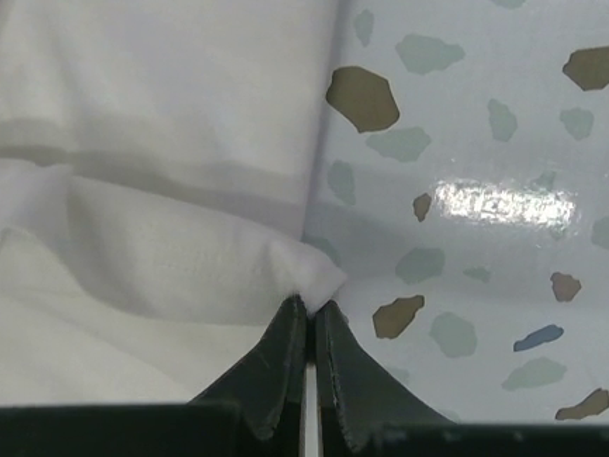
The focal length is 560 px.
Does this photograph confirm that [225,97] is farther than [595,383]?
No

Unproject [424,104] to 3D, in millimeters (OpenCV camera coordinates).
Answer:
(33, -34, 152)

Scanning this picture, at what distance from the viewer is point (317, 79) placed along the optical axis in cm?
14.8

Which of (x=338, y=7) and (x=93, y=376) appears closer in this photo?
(x=338, y=7)

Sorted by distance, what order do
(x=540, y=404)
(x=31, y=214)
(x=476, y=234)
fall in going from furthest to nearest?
1. (x=540, y=404)
2. (x=476, y=234)
3. (x=31, y=214)

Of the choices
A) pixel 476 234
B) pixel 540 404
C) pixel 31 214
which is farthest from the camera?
pixel 540 404

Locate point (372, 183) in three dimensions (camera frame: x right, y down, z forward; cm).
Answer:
(2.0, -1.3, 16.2)

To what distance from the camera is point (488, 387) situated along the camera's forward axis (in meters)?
0.186

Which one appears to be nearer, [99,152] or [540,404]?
[99,152]

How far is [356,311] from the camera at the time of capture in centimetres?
18.0

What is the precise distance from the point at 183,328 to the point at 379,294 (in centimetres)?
6.4

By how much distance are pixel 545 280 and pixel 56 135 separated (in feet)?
0.499

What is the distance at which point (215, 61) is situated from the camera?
150 mm

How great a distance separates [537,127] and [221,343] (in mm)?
115

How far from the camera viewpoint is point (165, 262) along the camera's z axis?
149 millimetres

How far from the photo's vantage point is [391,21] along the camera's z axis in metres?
0.144

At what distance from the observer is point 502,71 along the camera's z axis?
0.146m

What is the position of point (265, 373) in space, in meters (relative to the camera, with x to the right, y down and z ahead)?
(-0.007, 0.025, 0.093)

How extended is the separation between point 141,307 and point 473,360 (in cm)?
10.8

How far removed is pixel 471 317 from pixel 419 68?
0.080 m

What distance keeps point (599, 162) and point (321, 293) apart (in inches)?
3.38

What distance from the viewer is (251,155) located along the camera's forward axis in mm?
158

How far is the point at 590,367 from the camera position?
0.584 ft
